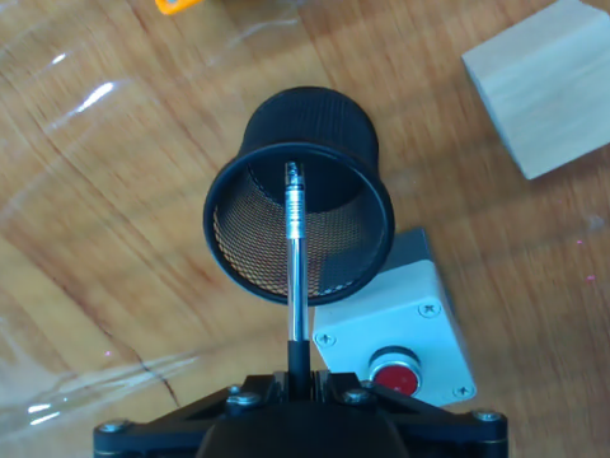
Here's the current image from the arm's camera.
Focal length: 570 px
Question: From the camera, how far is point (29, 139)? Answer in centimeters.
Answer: 35.8 centimeters

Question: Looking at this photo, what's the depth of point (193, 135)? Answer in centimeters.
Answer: 34.9 centimeters

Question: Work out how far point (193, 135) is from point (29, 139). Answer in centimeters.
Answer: 10.3 centimeters

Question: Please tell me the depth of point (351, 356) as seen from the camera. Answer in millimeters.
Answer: 320 millimeters

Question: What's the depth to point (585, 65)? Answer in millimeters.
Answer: 257 millimeters

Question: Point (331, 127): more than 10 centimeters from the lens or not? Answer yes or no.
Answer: yes

